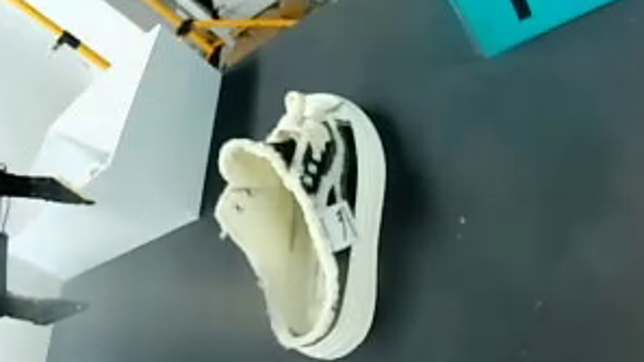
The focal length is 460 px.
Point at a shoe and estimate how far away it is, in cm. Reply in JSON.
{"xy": [319, 233], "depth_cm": 32.9}
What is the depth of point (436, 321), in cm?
31.3
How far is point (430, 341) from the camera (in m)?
0.31
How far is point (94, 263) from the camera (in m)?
0.72
